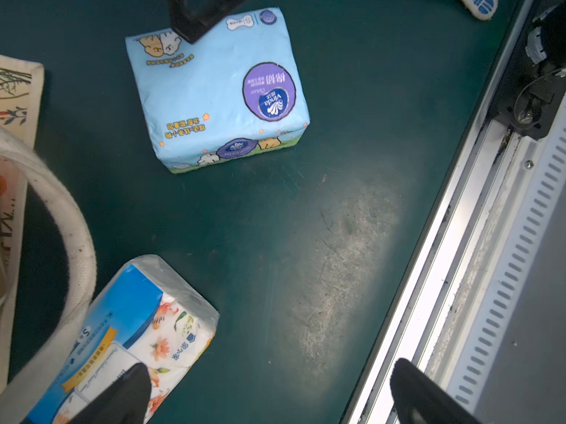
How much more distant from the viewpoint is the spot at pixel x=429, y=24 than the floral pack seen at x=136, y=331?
Roughly 13.2 cm farther from the camera.
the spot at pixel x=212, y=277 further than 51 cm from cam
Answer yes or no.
No.
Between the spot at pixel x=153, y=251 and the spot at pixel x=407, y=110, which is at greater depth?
Looks like the spot at pixel x=407, y=110.
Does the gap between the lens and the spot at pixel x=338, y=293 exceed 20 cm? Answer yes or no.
Yes.
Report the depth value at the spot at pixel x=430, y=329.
About 27.9 cm from the camera.
